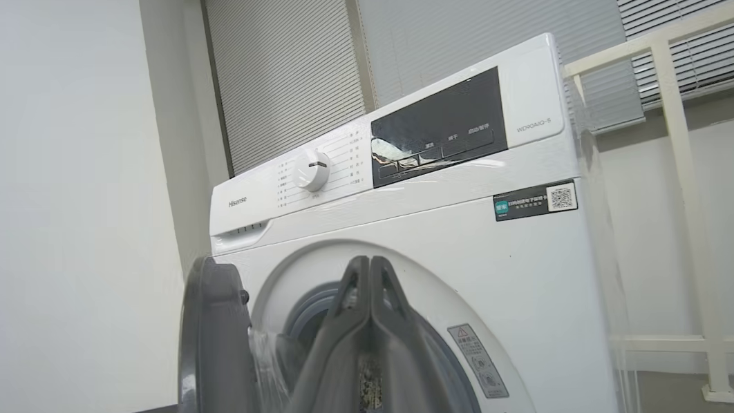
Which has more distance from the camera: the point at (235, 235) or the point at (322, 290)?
point at (235, 235)
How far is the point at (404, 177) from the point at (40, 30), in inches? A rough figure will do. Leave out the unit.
75
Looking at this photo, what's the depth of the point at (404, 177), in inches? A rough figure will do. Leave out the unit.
13
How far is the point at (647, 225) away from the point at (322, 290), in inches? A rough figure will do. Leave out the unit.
35
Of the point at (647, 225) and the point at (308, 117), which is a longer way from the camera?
point at (308, 117)
